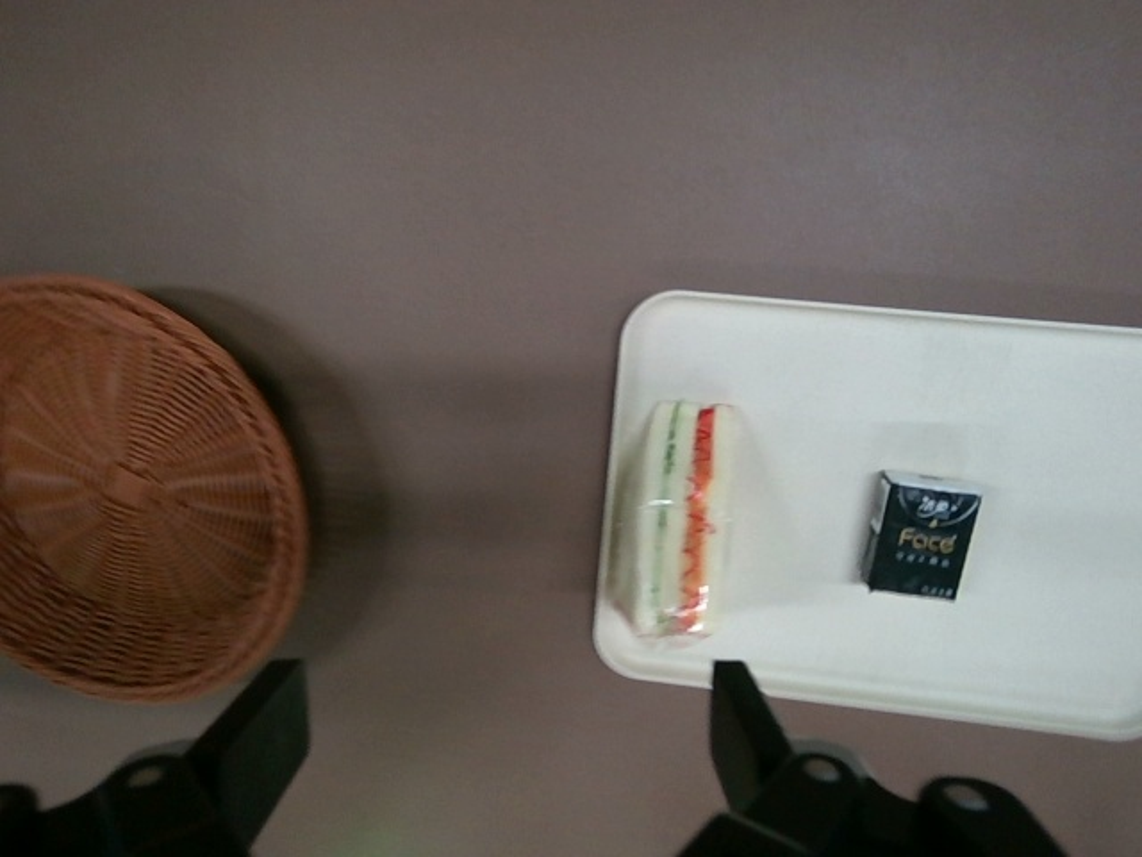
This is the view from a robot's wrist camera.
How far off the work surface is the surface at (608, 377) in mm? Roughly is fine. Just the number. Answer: 0
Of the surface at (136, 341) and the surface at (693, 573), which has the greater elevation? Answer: surface at (693, 573)
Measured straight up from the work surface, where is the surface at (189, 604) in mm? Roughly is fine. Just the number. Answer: 16
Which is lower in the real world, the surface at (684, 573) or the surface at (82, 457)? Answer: surface at (82, 457)
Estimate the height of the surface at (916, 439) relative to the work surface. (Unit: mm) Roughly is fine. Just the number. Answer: 0
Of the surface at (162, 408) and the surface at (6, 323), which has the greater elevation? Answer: surface at (6, 323)
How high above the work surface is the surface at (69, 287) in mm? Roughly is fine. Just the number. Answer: 56
